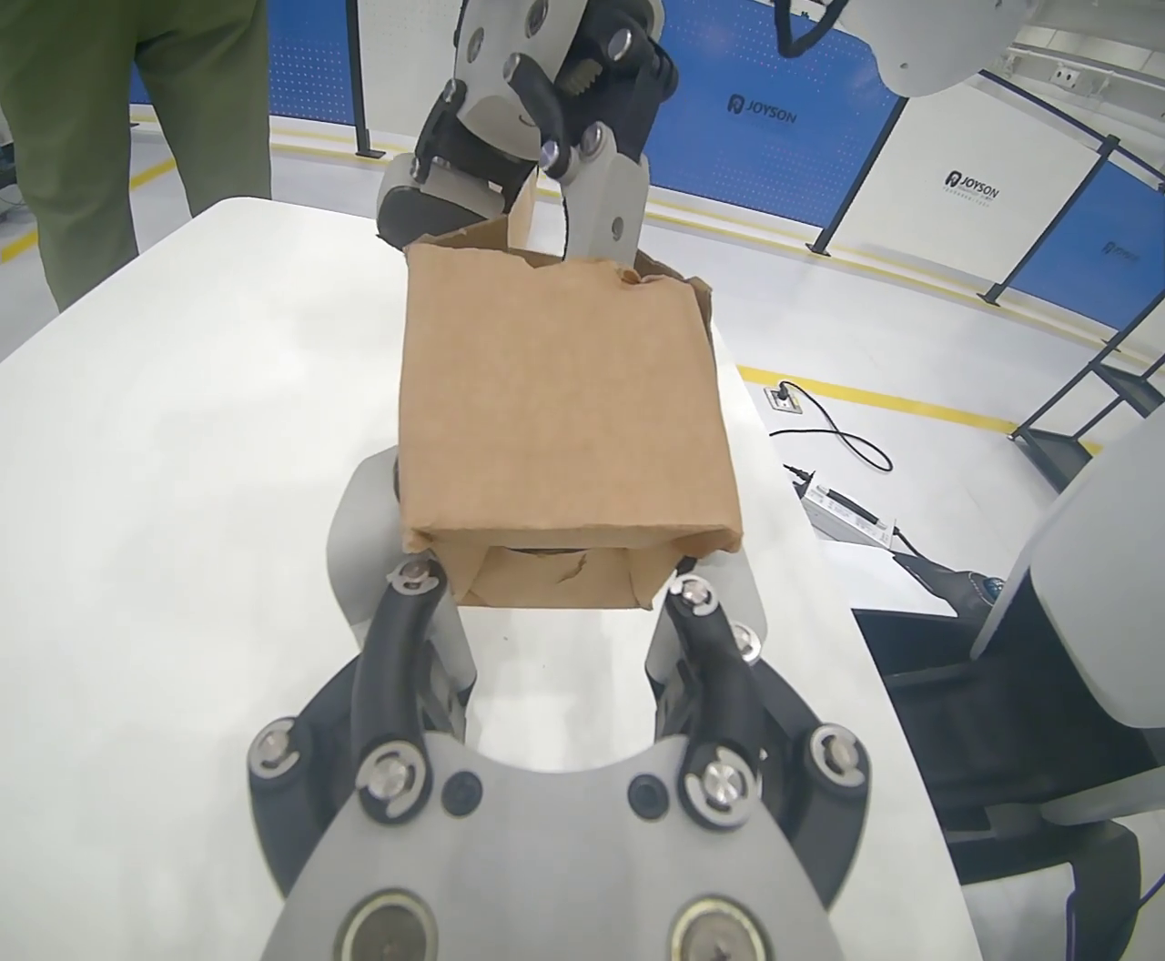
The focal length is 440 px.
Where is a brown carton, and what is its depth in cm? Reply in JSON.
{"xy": [564, 445], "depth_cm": 9.1}
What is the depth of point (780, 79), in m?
2.174
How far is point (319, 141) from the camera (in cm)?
240.9
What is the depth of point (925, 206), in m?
2.617
